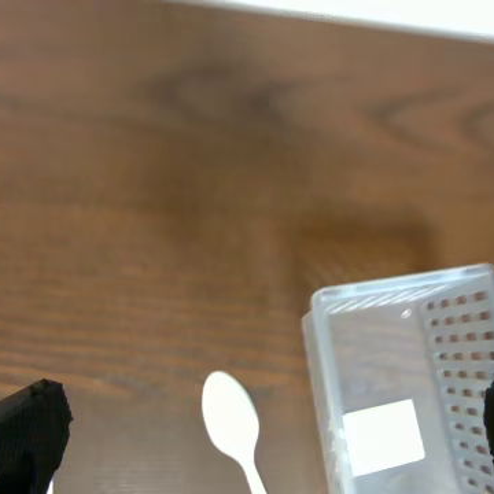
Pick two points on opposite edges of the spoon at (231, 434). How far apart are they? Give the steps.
Real size ≈ 3.6 cm
Endpoints: (211, 441), (258, 426)
Size in the image = √((258 − 211)² + (441 − 426)²) = 49 px
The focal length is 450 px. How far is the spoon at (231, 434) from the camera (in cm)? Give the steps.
Distance from the camera = focal length × real size / size in the image = 450 × 3.6 / 49 = 33.1 cm
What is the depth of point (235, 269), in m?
0.361
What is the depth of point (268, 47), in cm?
41.2
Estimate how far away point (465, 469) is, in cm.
34.4
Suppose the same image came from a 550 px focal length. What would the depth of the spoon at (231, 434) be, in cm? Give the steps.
Distance from the camera = focal length × real size / size in the image = 550 × 3.6 / 49 = 40.4 cm
